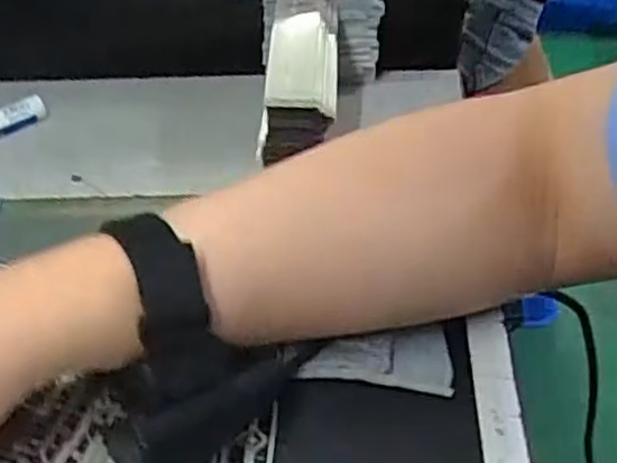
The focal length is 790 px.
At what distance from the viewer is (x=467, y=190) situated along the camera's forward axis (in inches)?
12.88

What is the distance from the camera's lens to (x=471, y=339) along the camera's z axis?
0.36 metres

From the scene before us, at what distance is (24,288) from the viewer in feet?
0.91

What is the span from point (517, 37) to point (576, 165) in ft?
3.46

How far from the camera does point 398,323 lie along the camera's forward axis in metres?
0.35

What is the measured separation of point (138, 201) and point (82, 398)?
0.17 metres

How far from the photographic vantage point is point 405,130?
1.120 feet

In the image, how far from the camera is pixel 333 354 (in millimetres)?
354

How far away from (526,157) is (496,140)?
1.4cm

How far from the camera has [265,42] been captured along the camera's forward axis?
0.55 meters

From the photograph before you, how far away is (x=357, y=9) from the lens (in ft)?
1.73

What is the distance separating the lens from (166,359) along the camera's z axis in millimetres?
294

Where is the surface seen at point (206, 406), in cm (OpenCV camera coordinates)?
(-3.9, 6.7, 29.7)

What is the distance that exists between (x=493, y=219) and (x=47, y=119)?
1.159 ft

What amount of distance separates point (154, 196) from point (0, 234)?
9.2 cm

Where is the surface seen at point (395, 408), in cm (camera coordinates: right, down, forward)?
(3.7, 7.6, 34.0)

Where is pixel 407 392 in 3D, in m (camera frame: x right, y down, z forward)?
(0.043, 0.070, 0.343)
